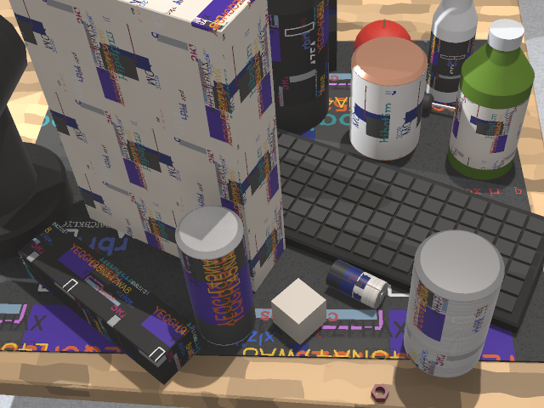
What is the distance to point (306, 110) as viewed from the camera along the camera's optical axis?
822mm

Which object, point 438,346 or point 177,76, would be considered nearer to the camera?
point 177,76

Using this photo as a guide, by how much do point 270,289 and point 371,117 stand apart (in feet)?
0.66

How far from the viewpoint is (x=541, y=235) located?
713 mm

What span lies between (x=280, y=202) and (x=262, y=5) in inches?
8.24

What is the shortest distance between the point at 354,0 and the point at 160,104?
0.51 m

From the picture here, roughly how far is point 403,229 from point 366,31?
0.850 feet

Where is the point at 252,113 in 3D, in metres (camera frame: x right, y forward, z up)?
(-0.014, 0.570, 0.067)

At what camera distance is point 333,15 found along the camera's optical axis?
2.786 feet

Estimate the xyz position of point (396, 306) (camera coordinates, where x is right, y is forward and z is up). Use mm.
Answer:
(112, 690, -92)

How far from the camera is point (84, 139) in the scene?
26.50 inches

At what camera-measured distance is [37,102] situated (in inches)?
35.70

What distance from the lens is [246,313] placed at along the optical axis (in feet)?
2.13

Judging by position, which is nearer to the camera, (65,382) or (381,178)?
(65,382)

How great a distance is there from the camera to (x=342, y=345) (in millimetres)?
667

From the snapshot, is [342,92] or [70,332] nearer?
[70,332]

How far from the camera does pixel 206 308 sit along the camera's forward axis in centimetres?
62.9
